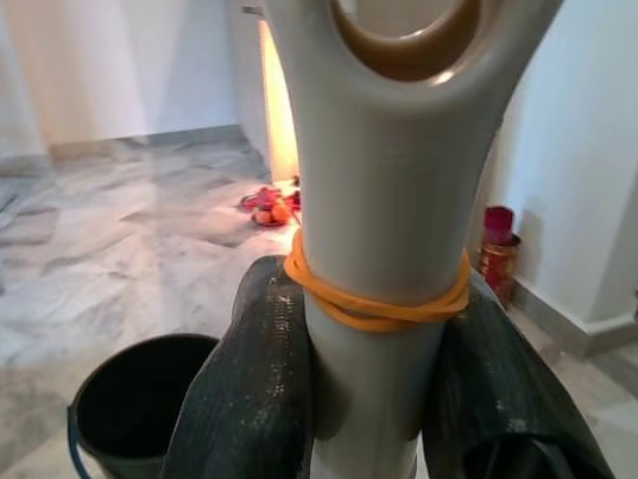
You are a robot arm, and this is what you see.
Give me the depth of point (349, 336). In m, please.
0.064 m
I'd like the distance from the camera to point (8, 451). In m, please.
1.070 m
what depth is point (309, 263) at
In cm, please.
6.2 cm
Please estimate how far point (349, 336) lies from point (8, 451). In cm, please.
130.1 cm
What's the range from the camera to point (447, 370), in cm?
7.2 cm
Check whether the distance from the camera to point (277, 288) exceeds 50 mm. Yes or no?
Yes
